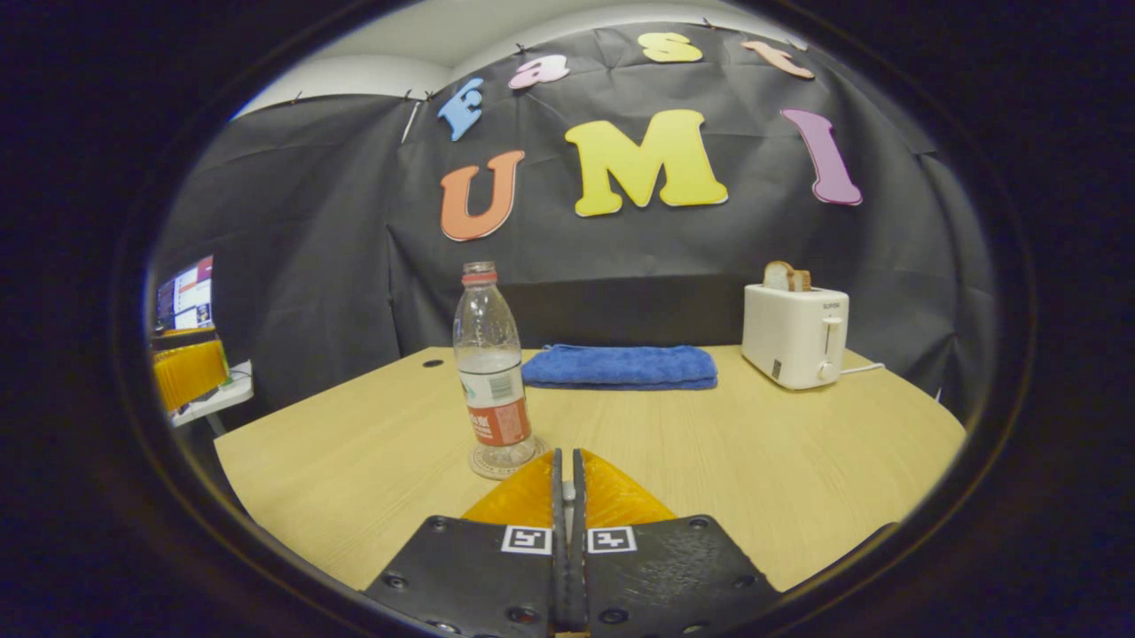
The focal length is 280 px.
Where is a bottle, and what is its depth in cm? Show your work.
Location: (486, 339)
Opposite edges: (458, 370), (521, 361)
Size in the image = sqrt((521 - 458)**2 + (370 - 361)**2) = 64 px
Actual size ~ 5.6 cm
Distance from the camera = focal length * actual size / size in the image = 280 * 5.6 / 64 = 24.5 cm
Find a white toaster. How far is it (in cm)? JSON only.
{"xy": [794, 339], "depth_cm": 32.1}
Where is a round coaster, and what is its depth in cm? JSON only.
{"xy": [494, 472], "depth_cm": 24.3}
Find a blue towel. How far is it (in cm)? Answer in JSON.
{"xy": [569, 366], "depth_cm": 51.5}
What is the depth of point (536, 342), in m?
0.738
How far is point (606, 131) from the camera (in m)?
0.564
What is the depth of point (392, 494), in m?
0.193
